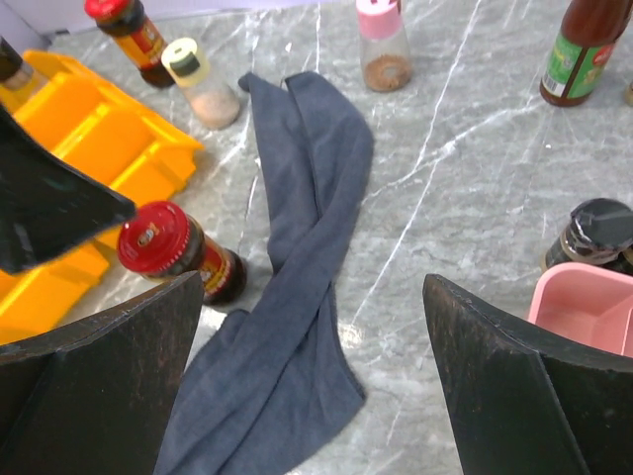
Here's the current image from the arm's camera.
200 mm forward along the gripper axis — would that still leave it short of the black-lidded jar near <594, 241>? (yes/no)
no
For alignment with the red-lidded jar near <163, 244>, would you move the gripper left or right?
left
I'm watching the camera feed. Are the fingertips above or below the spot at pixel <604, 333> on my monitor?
above
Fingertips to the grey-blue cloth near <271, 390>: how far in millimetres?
259
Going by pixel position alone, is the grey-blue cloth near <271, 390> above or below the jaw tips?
below
